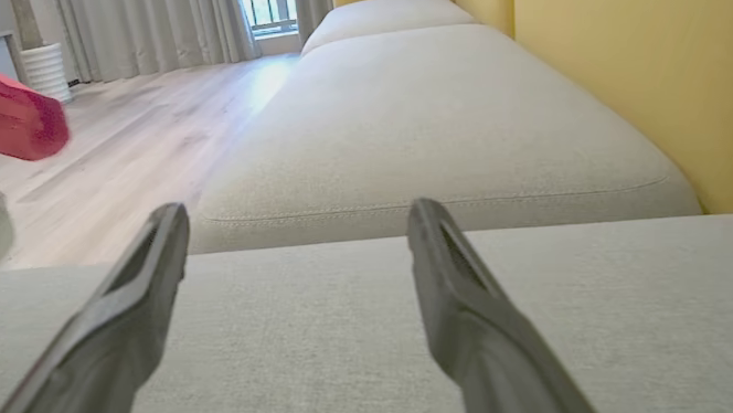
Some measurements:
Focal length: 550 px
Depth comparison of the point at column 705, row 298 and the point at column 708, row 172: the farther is the point at column 708, row 172.
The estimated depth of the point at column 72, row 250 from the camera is 51.0 in.
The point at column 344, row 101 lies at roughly 34.1 in from the camera.
